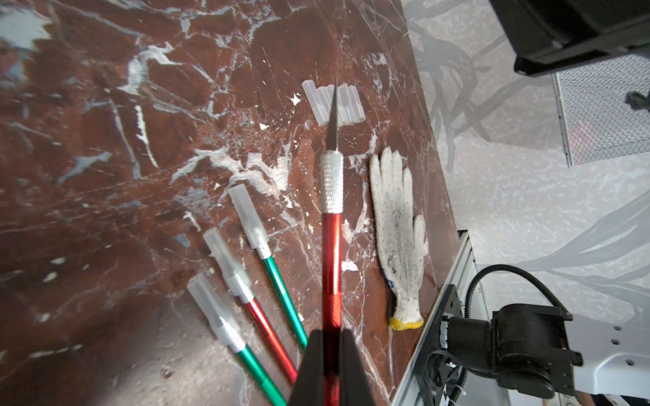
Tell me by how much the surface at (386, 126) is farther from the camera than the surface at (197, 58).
19.7 cm
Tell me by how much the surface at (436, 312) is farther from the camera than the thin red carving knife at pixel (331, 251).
29.3 cm
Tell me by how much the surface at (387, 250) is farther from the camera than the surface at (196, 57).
12.9 cm
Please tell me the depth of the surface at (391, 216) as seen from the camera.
31.0 cm
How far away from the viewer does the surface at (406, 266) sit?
31.8 cm
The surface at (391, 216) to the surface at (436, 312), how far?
18.6 cm
